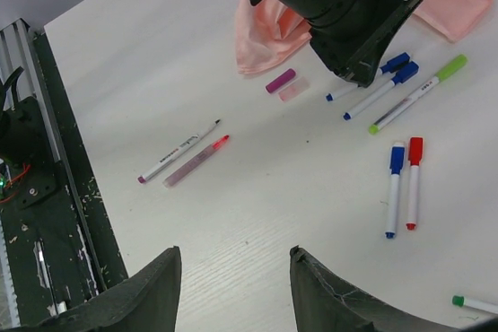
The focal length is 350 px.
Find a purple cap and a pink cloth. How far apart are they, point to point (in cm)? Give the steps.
Purple cap: pixel (278, 82), depth ≈ 46.0 cm
Pink cloth: pixel (453, 14), depth ≈ 42.3 cm
Difference across the image ≈ 22.1 cm
Depth difference = 46.0 − 42.3 = 3.7 cm
Total distance = √(difference across the image² + depth difference²) = √(22.1² + 3.7²) = 22.4 cm
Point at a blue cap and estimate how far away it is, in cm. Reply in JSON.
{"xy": [399, 61], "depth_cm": 42.0}
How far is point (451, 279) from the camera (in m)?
0.343
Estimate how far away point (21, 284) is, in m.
0.466
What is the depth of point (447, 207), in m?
0.365
